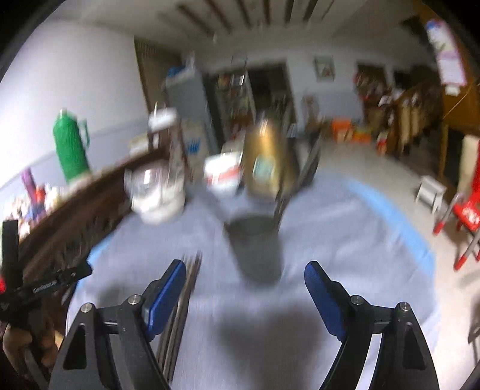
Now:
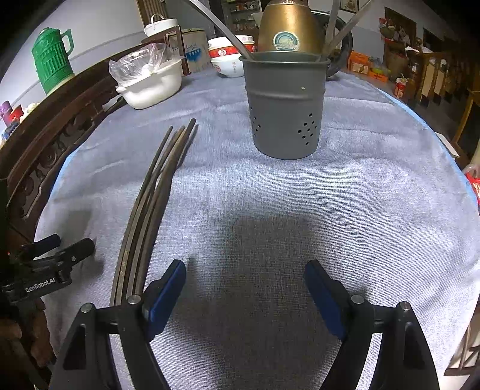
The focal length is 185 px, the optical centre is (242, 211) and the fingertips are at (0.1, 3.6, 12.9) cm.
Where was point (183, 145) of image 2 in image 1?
[193, 277]
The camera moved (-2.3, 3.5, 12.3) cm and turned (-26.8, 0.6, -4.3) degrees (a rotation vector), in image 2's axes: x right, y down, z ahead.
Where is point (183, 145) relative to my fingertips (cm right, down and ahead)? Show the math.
In image 1: (193, 277)
Lens distortion: too large to triangulate
Estimated depth ≈ 20.4 cm
Right of the camera ≈ -7.1 cm
Down from the camera ≈ -7.9 cm
From the fingertips = (right, down, depth) - fingertips = (-7.1, -7.9, 20.4) - (0.1, 3.6, 12.9) = (-7.2, -11.5, 7.5) cm
If I closed now, would that point be between the fingertips? no
